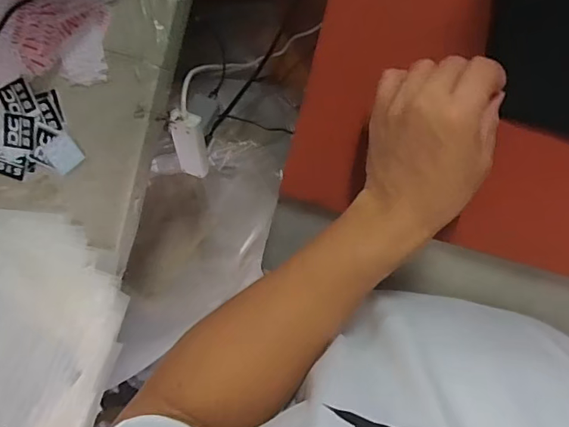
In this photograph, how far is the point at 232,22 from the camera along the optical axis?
1234 millimetres

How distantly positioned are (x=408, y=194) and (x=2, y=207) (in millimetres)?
505

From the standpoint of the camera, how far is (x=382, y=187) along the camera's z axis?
0.313m

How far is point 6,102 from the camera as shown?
56.1 centimetres

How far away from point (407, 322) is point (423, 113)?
0.456 feet

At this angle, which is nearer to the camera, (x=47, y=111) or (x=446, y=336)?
(x=446, y=336)

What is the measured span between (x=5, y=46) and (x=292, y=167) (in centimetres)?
38.9

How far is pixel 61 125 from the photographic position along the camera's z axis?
1.845 ft

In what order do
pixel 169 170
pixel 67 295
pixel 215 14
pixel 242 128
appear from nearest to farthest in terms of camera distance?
pixel 67 295 < pixel 169 170 < pixel 242 128 < pixel 215 14

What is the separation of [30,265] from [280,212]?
0.349m

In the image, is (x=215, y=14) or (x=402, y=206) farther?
(x=215, y=14)

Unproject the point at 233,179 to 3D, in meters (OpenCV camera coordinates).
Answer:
(-0.103, -0.069, 0.957)

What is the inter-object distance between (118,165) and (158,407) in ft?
1.074

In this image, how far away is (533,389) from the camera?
24.7 centimetres

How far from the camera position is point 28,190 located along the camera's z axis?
0.582m

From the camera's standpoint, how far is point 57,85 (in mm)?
553

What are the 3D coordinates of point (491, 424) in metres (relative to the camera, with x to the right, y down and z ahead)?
(0.099, 0.101, 0.215)

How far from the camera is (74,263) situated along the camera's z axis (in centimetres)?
57.3

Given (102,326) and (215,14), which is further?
(215,14)

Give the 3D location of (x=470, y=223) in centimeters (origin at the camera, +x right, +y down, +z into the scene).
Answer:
(16.1, 0.8, 38.9)

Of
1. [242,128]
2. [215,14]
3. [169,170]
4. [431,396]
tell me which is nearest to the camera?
[431,396]

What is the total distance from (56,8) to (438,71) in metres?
0.451

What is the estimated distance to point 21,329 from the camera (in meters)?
0.596
